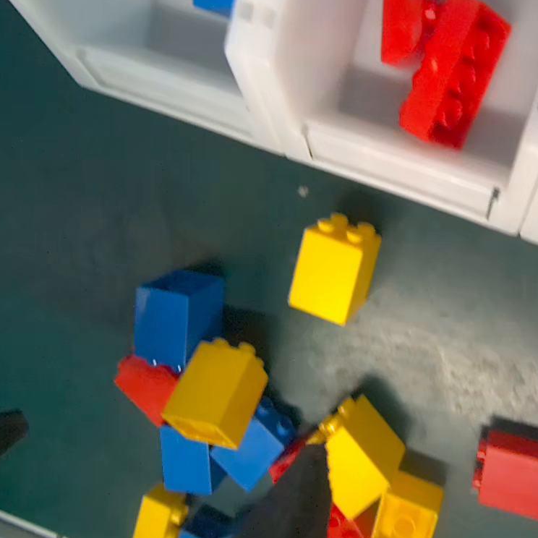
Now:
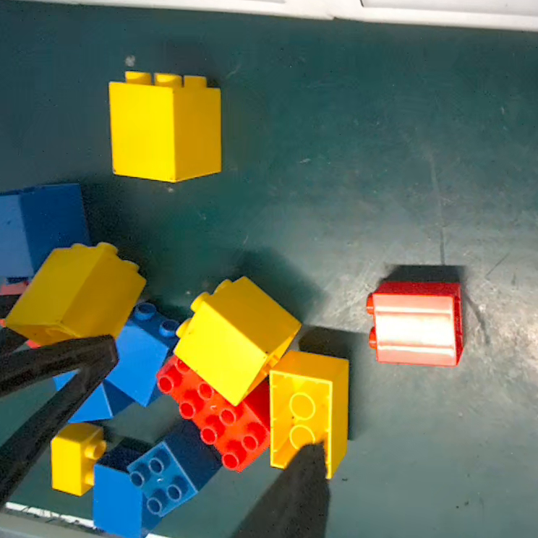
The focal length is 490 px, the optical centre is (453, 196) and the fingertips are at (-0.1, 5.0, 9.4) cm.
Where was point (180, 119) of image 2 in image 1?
[357, 273]
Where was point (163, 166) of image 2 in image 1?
[335, 310]
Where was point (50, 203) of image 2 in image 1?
[204, 300]
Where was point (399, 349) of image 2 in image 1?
[499, 493]
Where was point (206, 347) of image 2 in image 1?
[341, 468]
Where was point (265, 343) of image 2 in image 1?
[385, 470]
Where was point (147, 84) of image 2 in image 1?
[338, 240]
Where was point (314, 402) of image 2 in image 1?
[414, 526]
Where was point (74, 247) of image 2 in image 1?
[217, 342]
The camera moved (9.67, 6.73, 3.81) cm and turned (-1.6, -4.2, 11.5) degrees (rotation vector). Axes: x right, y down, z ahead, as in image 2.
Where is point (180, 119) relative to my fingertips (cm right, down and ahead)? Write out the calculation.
Match in image 1: (357, 273)
Lens distortion: small
Corrected for the turn = (357, 273) rotated by (1.6, 4.2, -11.5) degrees = (410, 272)
Shift in x = 410 - 180 = 230 px
Pixels from centre = 410 - 453 = -43 px
Depth = (focal length * move right - pixels from centre * move ahead) / shift = (490 * 9.67 - (-43) * 3.81) / 230 = (4738.3 - (-163.83)) / 230 = 4902.13 / 230 = 21.3 cm
Right of the camera ~ -11.9 cm
Down from the camera ~ -3.1 cm
From the fingertips = (right, down, depth) - fingertips = (-11.9, -3.1, 21.3) - (-0.1, 5.0, 9.4) = (-11.8, -8.1, 11.9) cm
If I closed now, would that point be between the fingertips? no
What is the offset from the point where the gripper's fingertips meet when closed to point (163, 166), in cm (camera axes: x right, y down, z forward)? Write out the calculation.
Match in image 1: (335, 310)
Lens distortion: small
Corrected for the turn = (335, 310) rotated by (1.6, 4.2, -11.5) degrees = (396, 312)
Shift in x = 396 - 163 = 233 px
Pixels from centre = 396 - 453 = -57 px
Depth = (focal length * move right - pixels from centre * move ahead) / shift = (490 * 9.67 - (-57) * 3.81) / 233 = (4738.3 - (-217.17)) / 233 = 4955.47 / 233 = 21.3 cm
Right of the camera = (x - centre x) * depth / focal length = (163 - 453) * 21.3 / 490 = -12.6 cm
Down from the camera = (y - centre y) * depth / focal length = (166 - 196) * 21.3 / 490 = -1.3 cm
From the fingertips = (right, down, depth) - fingertips = (-12.6, -1.3, 21.3) - (-0.1, 5.0, 9.4) = (-12.5, -6.3, 11.9) cm
If I closed now, would that point be between the fingertips? no
